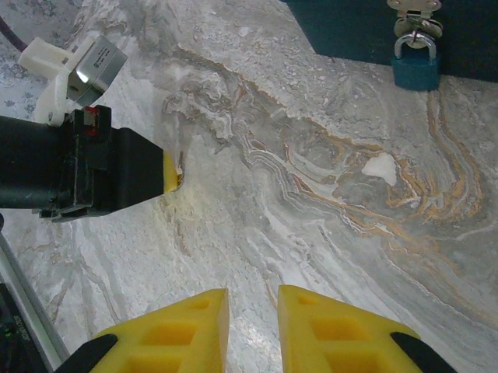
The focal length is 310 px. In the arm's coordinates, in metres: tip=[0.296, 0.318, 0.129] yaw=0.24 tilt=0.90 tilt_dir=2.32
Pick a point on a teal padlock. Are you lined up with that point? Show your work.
Teal padlock: pixel (415, 67)
Where the gripper would land if it went straight down: (348, 291)
Offset right in the image ≈ 0.057 m
Offset up in the image ≈ 0.119 m
Image right, in the arm's axes = (cos(yaw), sin(yaw)) = (cos(0.24), sin(0.24)) = (0.971, 0.238)
Image up, in the arm's axes = (-sin(yaw), cos(yaw)) = (-0.238, 0.971)
Move = offset right × image right + offset up × image up = 0.057 × (0.971, 0.238) + 0.119 × (-0.238, 0.971) = (0.027, 0.129) m
New position = tip + move = (0.296, 0.318) + (0.027, 0.129) = (0.323, 0.447) m
Distance to move = √(0.027² + 0.129²) = 0.132 m
Lined up (within 0.02 m)? 0.132 ≥ 0.02, so no
